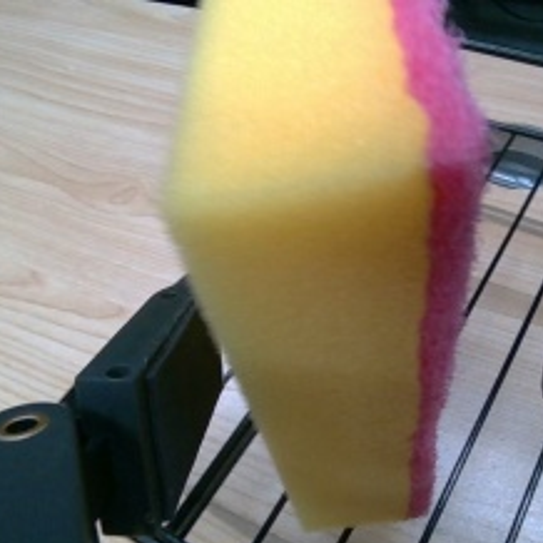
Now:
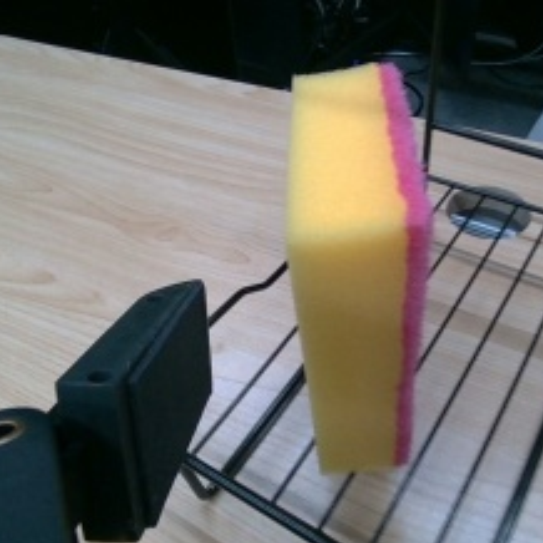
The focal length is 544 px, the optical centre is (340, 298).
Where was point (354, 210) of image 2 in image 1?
[313, 136]
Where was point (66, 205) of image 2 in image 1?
[3, 165]
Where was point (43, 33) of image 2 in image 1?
out of view
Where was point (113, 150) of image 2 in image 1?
[62, 97]
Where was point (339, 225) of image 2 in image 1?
[280, 171]
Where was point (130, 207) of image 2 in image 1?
[79, 165]
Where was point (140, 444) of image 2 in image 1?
on the gripper
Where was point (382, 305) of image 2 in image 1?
[381, 327]
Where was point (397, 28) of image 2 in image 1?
out of view
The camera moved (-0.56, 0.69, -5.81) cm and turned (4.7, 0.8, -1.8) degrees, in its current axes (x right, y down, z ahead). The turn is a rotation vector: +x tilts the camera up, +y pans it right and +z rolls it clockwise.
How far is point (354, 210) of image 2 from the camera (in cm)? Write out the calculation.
In image 1: (313, 136)
Lens distortion: small
Corrected for the turn = (313, 136) rotated by (-4.7, -0.8, 1.8) degrees = (310, 183)
Shift in x = 310 - 354 = -44 px
Pixels from centre = 310 - 340 = -30 px
Depth = (focal length * move right - pixels from centre * move ahead) / shift = (544 * (-0.56) - (-30) * (-5.81)) / (-44) = (-304.64 - 174.3) / (-44) = -478.94 / (-44) = 10.9 cm
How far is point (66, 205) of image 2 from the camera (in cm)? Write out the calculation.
In image 1: (3, 165)
Lens distortion: small
Corrected for the turn = (3, 165) rotated by (-4.7, -0.8, 1.8) degrees = (2, 200)
Shift in x = 2 - 66 = -64 px
Pixels from centre = 2 - 340 = -338 px
Depth = (focal length * move right - pixels from centre * move ahead) / shift = (544 * (-0.56) - (-338) * (-5.81)) / (-64) = (-304.64 - 1963.78) / (-64) = -2268.42 / (-64) = 35.4 cm
